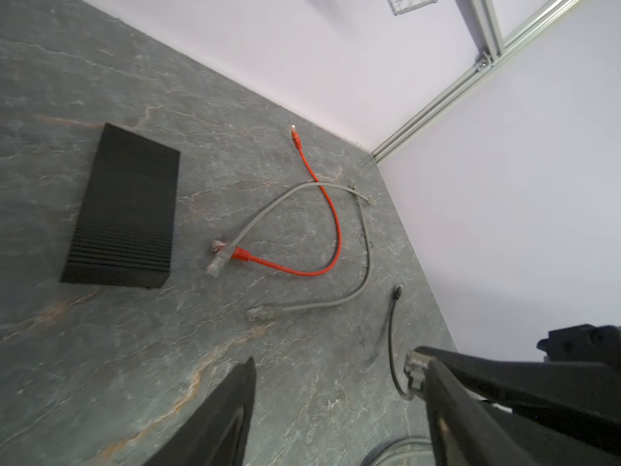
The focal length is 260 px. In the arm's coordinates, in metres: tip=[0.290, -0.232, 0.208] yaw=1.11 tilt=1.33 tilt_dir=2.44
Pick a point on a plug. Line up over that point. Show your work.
Plug: pixel (414, 369)
Going straight down, the gripper lands at: (150, 443)
Gap right in the picture ≈ 0.048 m
Gap up in the picture ≈ 0.011 m
Picture right, in the arm's axes = (cos(yaw), sin(yaw)) = (cos(1.11), sin(1.11)) = (0.445, 0.896)
Picture up, in the arm's axes = (-sin(yaw), cos(yaw)) = (-0.896, 0.445)
Move = gap right × picture right + gap up × picture up = 0.048 × (0.445, 0.896) + 0.011 × (-0.896, 0.445) = (0.012, 0.048) m
Goal = tip + move = (0.290, -0.232) + (0.012, 0.048) = (0.302, -0.184) m
Distance to move = √(0.012² + 0.048²) = 0.049 m
Lined up to begin with (within 0.02 m)? 0.049 ≥ 0.02, so no
